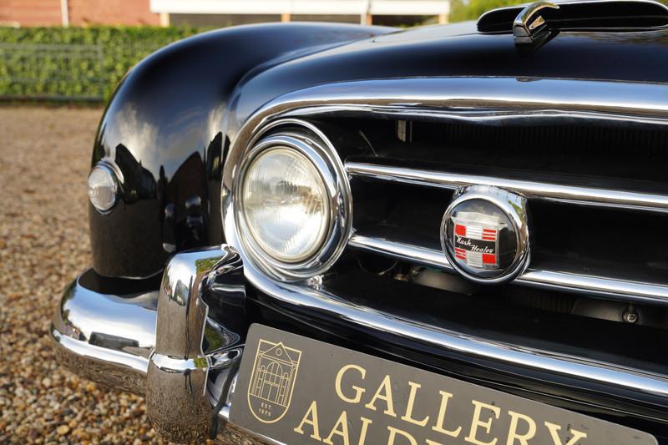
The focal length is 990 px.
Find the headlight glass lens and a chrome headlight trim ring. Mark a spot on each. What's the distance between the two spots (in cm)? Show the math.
Headlight glass lens: at (285, 204), depth ≈ 137.4 cm
Chrome headlight trim ring: at (331, 187), depth ≈ 133.2 cm
Gap across the image ≈ 6.7 cm
Depth gap = 137.4 - 133.2 = 4.2 cm
Distance = √(gap across the image² + depth gap²) = √(6.7² + 4.2²) = 7.9 cm
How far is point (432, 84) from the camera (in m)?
1.251
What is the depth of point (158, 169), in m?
1.521
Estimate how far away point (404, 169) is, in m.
1.290
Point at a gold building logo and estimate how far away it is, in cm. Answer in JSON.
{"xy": [272, 381], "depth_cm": 131.0}
